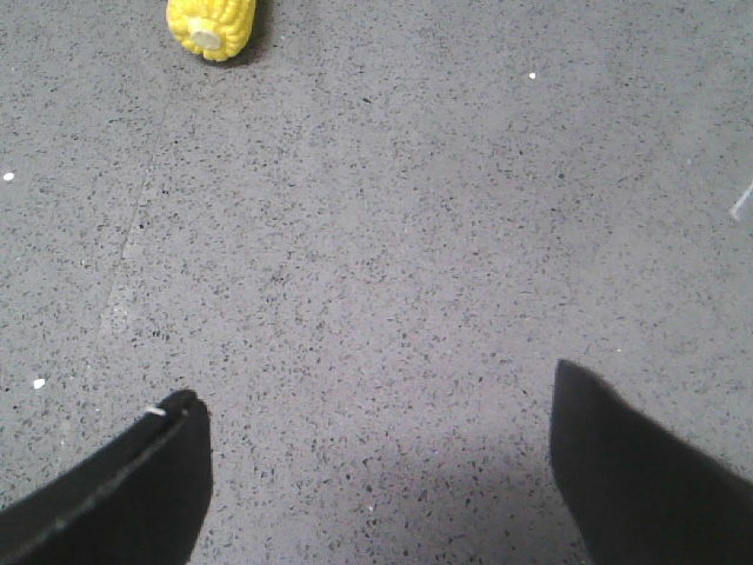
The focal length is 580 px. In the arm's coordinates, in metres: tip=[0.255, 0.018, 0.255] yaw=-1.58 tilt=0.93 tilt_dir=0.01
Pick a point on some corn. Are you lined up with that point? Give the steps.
Corn: at (213, 28)
Going straight down, the gripper lands at: (400, 538)
Error right in the picture ≈ -0.101 m
Error up in the picture ≈ 0.276 m
Picture right, in the arm's axes = (cos(yaw), sin(yaw)) = (cos(-1.58), sin(-1.58)) = (-0.009, -1.000)
Picture up, in the arm's axes = (-sin(yaw), cos(yaw)) = (1.000, -0.009)
Move = error right · picture right + error up · picture up = -0.101 · (-0.009, -1.000) + 0.276 · (1.000, -0.009) = (0.277, 0.099) m
Goal = tip + move = (0.255, 0.018) + (0.277, 0.099) = (0.532, 0.117) m
Length of the move = √(0.277² + 0.099²) = 0.294 m
Lined up (within 0.02 m)? 0.294 ≥ 0.02, so no
